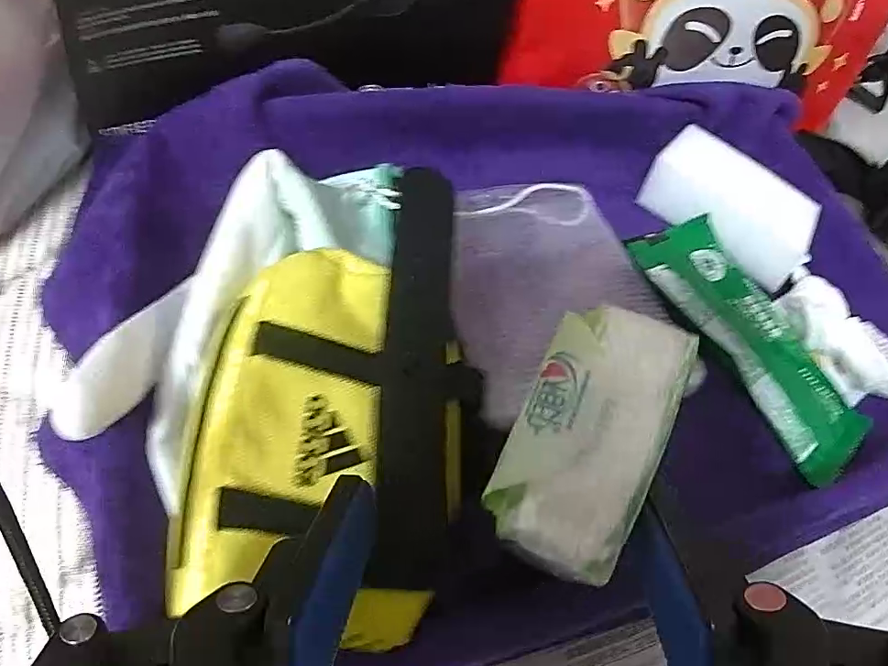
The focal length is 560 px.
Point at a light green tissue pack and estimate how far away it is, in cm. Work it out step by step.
Location: (583, 432)
Opposite edges: (521, 410), (656, 468)
Size in the image = √((656 − 521)² + (468 − 410)²) = 147 px
Real size ≈ 2.8 cm
Distance from the camera = focal length × real size / size in the image = 560 × 2.8 / 147 = 10.7 cm
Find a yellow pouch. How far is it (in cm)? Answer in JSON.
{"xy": [289, 406], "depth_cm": 13.5}
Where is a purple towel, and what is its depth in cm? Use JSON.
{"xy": [863, 487], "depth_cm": 16.3}
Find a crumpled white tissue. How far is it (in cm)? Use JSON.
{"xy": [857, 341], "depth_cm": 20.6}
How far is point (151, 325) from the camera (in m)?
0.142
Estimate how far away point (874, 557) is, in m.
0.185
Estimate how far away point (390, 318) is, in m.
0.153
